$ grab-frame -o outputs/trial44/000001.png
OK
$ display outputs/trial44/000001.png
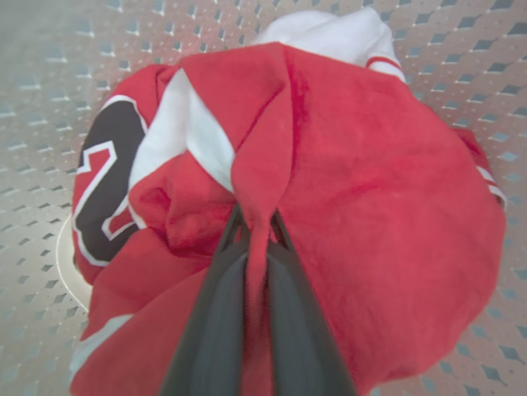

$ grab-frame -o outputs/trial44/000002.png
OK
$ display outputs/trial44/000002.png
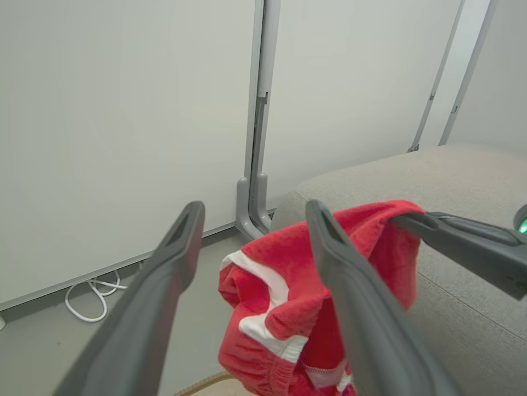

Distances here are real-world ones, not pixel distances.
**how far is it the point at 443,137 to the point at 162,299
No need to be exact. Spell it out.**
one hundred sixty-three centimetres

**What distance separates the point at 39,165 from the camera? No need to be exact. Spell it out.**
fifty-one centimetres

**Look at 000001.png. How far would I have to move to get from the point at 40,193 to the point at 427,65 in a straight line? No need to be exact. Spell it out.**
twenty-one centimetres

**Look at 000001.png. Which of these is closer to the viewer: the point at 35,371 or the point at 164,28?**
the point at 164,28

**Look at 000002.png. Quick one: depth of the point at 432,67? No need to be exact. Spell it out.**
one hundred nineteen centimetres

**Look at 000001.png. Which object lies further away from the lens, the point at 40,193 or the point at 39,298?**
the point at 39,298

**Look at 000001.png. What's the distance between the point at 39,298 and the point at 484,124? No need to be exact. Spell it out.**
twenty-seven centimetres

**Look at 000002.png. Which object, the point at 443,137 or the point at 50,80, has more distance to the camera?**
the point at 443,137

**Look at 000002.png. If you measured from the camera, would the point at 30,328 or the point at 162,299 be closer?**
the point at 162,299

